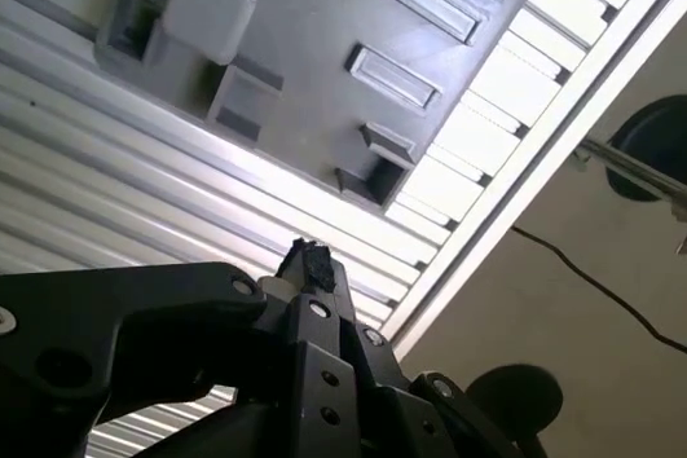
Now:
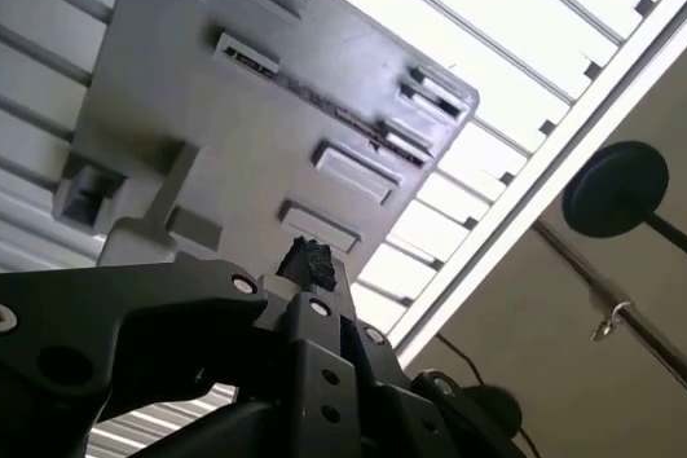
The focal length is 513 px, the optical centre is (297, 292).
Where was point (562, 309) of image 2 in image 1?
[605, 279]
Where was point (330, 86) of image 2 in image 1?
out of view
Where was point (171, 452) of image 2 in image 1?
on the gripper
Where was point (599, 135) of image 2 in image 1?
out of view
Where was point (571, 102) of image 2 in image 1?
out of view
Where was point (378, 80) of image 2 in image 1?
out of view
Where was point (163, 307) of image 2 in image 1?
on the gripper
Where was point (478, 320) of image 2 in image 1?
[516, 291]
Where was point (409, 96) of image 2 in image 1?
out of view
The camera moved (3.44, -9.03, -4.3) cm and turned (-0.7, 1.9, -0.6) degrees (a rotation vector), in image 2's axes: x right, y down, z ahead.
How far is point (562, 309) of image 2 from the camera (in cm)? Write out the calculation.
Same point in image 1: (605, 279)
Lens distortion: small
Without the rotation = (605, 279) rotated by (0.7, -1.9, 0.6) degrees = (583, 276)
Shift in y = 276 - 309 = -33 px
Pixels from centre = 276 - 292 = -16 px
Depth = (focal length × move down - pixels from centre × move ahead) / shift = (513 × (-9.03) - (-16) × (-4.3)) / (-33) = (-4632.39 - 68.8) / (-33) = -4701.19 / (-33) = 142.5 cm
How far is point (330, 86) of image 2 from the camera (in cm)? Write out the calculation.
Same point in image 1: out of view, so can't triangulate
Depth ≈ 31.0 cm
